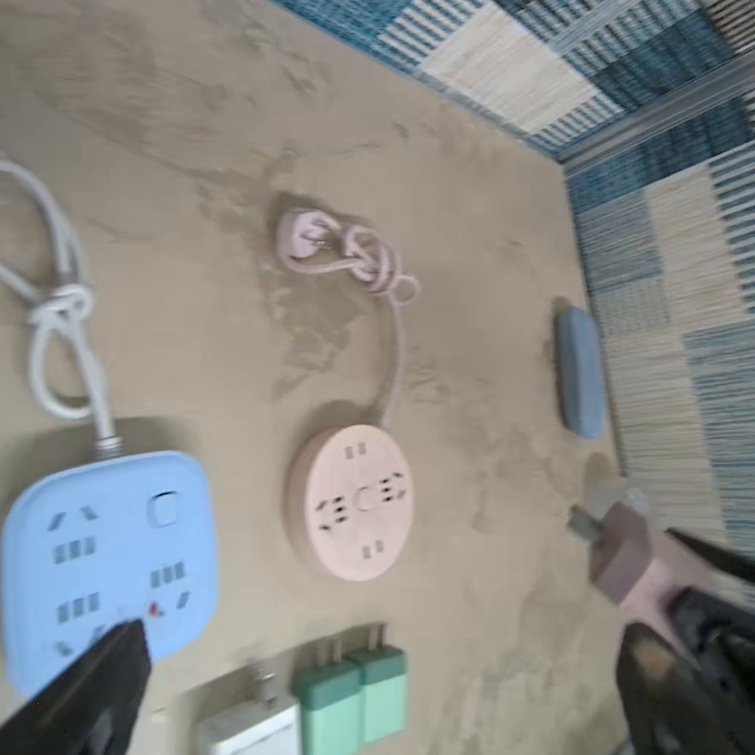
To bring the fingertips to the teal plug at (326, 685), the gripper must move 3.4 centimeters left, 25.5 centimeters down and 12.0 centimeters forward.
The axial distance from the jaws to the round pink power strip at (350, 479) is 20.8 centimeters.
Measured left/right from the fingertips, the round pink power strip at (350, 479) sits 2.1 centimeters left.
